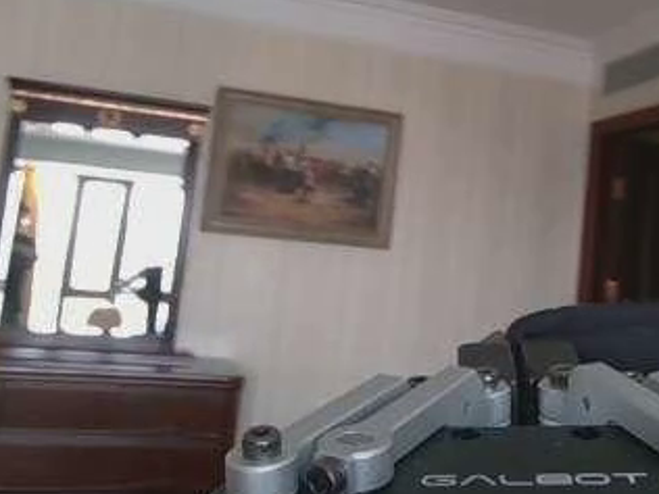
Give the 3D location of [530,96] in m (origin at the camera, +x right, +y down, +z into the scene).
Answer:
(0.938, -0.697, 3.710)

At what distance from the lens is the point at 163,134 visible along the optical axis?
333.9 cm

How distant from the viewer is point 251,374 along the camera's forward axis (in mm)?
3458

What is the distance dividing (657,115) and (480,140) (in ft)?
2.66

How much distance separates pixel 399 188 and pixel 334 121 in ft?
1.32

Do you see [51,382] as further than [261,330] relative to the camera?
No

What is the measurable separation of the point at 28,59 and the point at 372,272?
1.58 m

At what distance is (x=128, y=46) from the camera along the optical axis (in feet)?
10.99

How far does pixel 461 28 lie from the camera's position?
3635 millimetres

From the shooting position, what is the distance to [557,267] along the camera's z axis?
374.0 cm

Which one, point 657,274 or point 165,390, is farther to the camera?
point 657,274

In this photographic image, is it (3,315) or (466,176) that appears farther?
(466,176)

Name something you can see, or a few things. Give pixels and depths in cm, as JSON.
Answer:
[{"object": "wooden dresser", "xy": [26, 492], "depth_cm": 284.9}]

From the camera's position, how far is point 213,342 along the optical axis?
342.7cm

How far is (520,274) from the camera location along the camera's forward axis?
370.0 centimetres

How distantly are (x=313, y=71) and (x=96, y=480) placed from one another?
5.730ft

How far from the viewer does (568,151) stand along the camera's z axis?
3748mm

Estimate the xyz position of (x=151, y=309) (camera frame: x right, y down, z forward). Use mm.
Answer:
(-666, 233, 3346)
